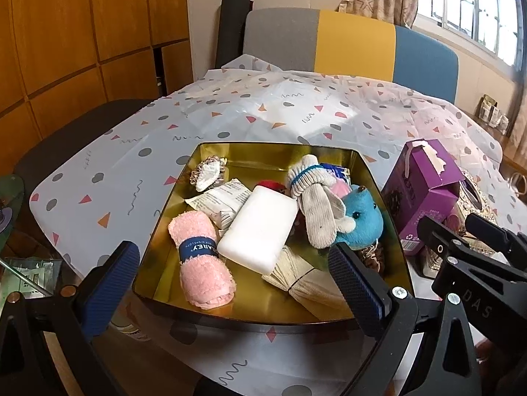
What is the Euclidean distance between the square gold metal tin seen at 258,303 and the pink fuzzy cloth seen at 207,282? The direct distance between the square gold metal tin seen at 258,303 and the pink fuzzy cloth seen at 207,282 works out to 6.3 cm.
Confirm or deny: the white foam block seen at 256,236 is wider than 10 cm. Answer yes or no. no
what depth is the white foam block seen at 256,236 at The white foam block seen at 256,236 appears at a camera distance of 21.5 cm.
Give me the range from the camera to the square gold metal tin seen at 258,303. The camera sees the square gold metal tin seen at 258,303 at a depth of 21.4 cm.
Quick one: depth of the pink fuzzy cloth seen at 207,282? The distance between the lens and the pink fuzzy cloth seen at 207,282 is 20.0 cm.
